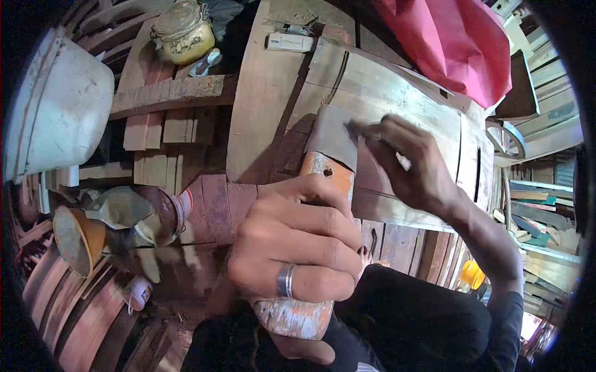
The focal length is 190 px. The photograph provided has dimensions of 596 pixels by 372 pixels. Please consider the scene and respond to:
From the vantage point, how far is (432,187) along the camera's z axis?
0.158 meters

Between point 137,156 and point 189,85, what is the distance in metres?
0.254

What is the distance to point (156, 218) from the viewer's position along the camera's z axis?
0.616m

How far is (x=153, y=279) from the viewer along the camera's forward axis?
0.965m

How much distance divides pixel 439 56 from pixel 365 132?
0.243 meters

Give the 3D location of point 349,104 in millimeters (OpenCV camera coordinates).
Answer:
(77, -123, 245)

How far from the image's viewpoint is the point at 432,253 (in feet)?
3.505

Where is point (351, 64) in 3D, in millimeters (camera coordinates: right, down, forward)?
(86, -193, 239)

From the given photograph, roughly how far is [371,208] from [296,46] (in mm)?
287

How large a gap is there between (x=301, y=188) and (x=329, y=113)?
0.130 m

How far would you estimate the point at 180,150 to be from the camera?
1.267 feet

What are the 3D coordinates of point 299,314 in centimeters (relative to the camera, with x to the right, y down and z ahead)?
(0.2, 7.8, 10.1)

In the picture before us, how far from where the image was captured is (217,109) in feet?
1.280

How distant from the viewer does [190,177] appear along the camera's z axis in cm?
40.6

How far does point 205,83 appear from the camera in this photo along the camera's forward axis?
0.269 metres

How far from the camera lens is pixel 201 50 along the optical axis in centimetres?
27.7

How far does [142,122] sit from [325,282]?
45.9cm
